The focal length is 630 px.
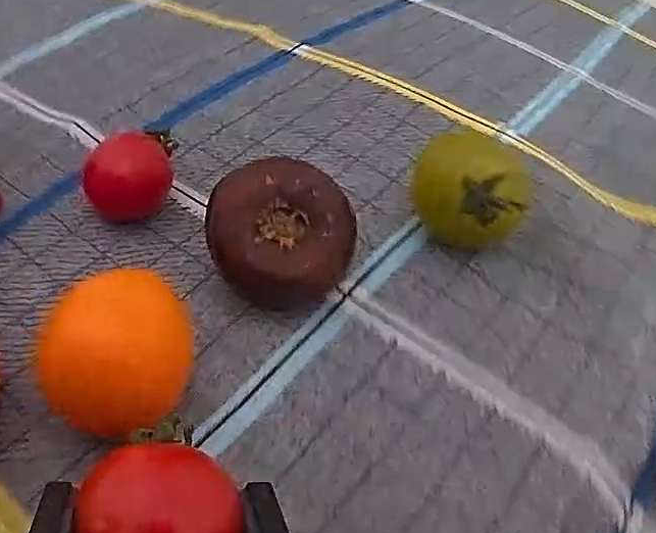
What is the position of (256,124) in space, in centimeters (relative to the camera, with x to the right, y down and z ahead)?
(-2.6, -5.6, 24.0)

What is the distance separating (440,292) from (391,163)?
0.063 metres

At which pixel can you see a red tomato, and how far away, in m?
(159, 527), 0.093 m

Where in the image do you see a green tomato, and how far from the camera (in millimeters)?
(470, 187), 182 millimeters

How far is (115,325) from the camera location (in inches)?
5.09

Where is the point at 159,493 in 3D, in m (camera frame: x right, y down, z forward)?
(-0.027, 0.038, 0.097)

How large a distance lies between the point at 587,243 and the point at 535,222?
0.80 inches

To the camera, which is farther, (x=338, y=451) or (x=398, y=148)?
(x=398, y=148)

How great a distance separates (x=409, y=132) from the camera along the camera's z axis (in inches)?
9.73

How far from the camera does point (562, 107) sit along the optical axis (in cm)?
28.0

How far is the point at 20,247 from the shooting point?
18.5 centimetres

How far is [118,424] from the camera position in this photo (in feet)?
0.431

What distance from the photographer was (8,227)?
0.191 m

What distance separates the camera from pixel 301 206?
17.0 centimetres

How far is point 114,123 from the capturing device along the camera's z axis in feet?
0.769

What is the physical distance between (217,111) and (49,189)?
2.95 inches

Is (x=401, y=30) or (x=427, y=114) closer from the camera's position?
(x=427, y=114)

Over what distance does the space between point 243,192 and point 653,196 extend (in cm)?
16.9

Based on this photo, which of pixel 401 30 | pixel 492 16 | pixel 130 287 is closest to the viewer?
pixel 130 287
